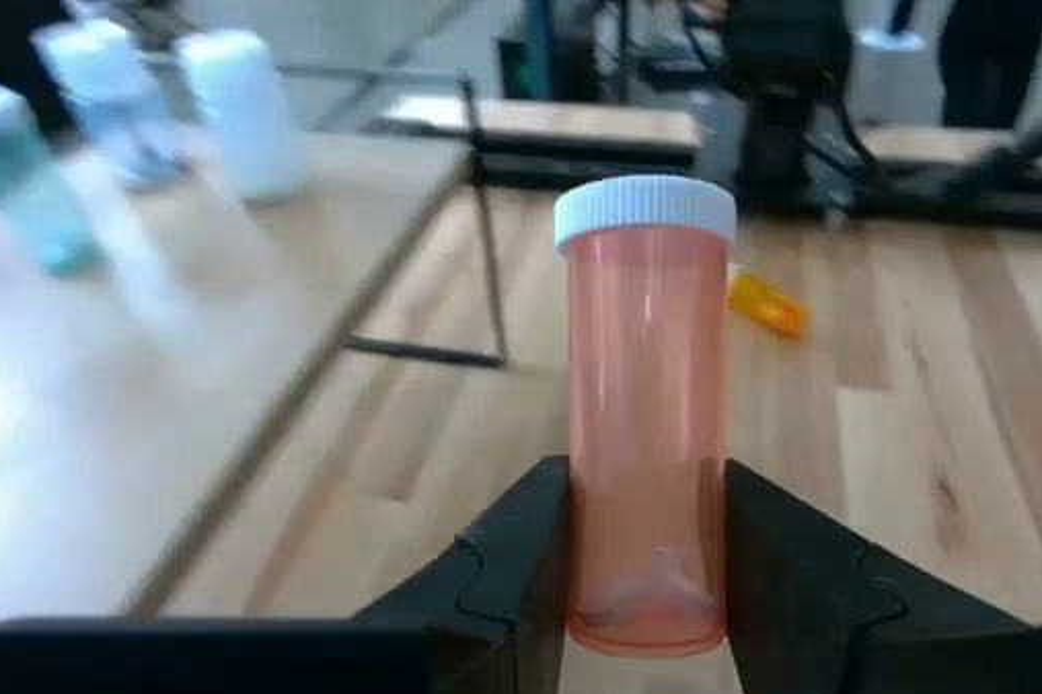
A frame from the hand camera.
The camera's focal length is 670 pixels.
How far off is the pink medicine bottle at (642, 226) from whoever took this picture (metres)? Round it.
0.09 m
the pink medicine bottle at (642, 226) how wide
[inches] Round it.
1 in
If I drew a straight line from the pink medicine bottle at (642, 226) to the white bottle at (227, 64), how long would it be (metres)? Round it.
0.25 m
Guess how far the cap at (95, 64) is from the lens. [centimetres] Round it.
28 cm
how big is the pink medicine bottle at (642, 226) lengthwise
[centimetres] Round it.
7 cm
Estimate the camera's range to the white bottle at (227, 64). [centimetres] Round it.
27 cm
